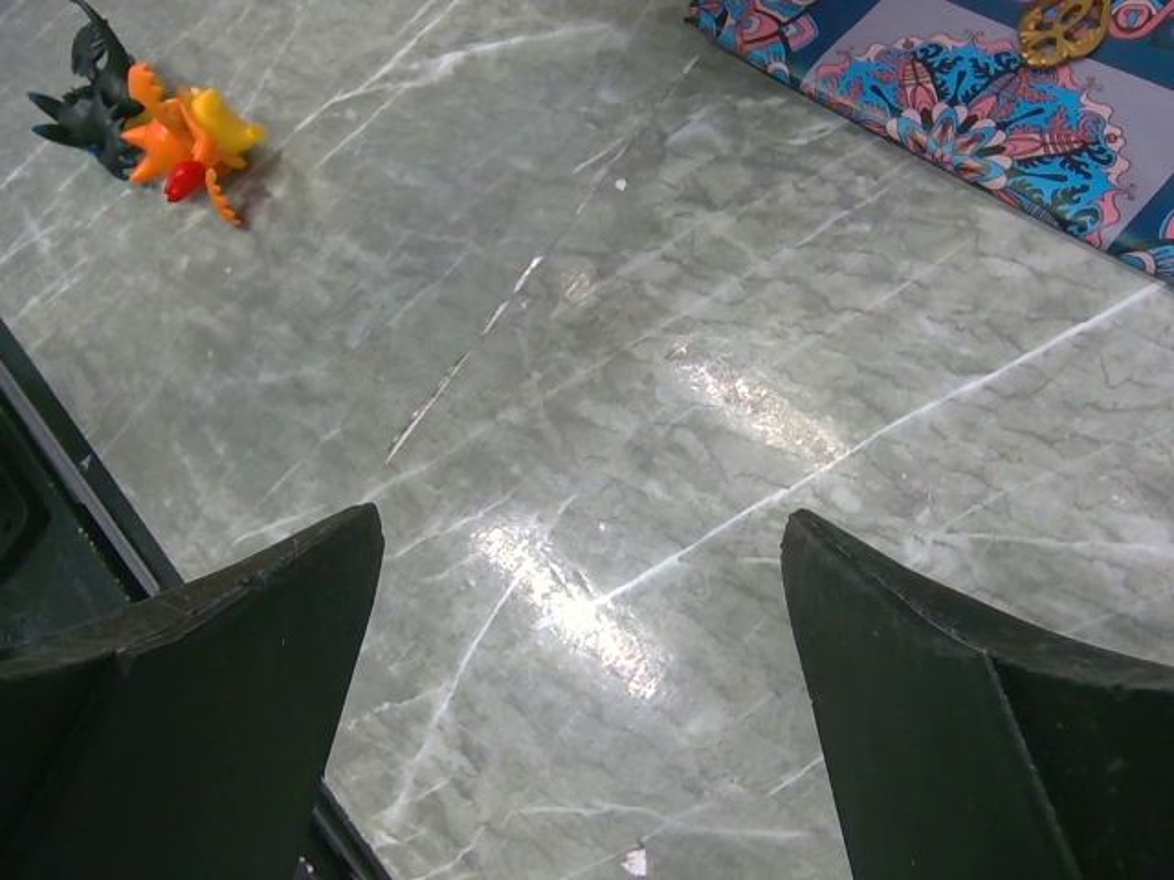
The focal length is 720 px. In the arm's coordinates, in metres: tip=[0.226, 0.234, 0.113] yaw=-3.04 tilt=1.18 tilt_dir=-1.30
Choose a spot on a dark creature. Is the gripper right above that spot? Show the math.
Dark creature: pixel (92, 114)
Where the gripper would land: (702, 568)
Gap right in the image ≈ -0.316 m
Gap up in the image ≈ 0.247 m
Image right, in the arm's axes = (cos(yaw), sin(yaw)) = (cos(-3.04), sin(-3.04)) = (-0.995, -0.101)
Image up, in the arm's axes = (-sin(yaw), cos(yaw)) = (0.101, -0.995)
Move = gap right × image right + gap up × image up = -0.316 × (-0.995, -0.101) + 0.247 × (0.101, -0.995) = (0.339, -0.214) m
Goal = tip + move = (0.226, 0.234) + (0.339, -0.214) = (0.565, 0.020) m
Distance to move = √(0.339² + (-0.214)²) = 0.401 m
Lined up (within 0.02 m)? 0.401 ≥ 0.02, so no
